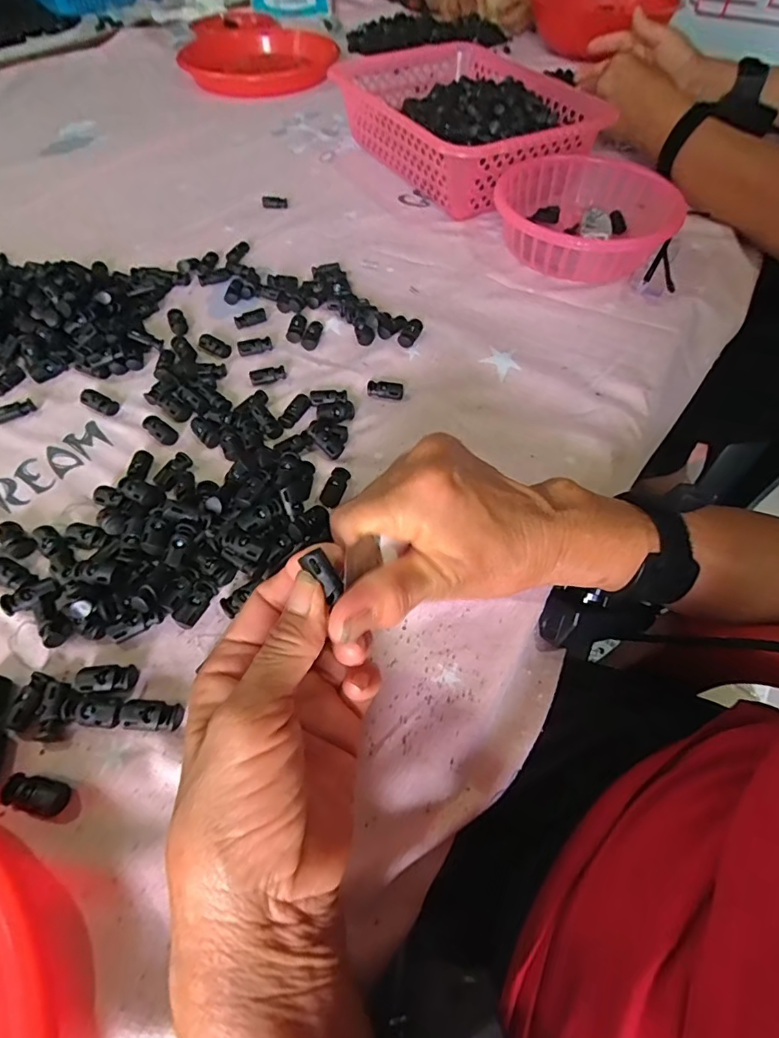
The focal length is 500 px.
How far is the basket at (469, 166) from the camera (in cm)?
58.8
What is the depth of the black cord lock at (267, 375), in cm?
39.3
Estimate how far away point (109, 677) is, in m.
0.26
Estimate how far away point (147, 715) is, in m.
0.24
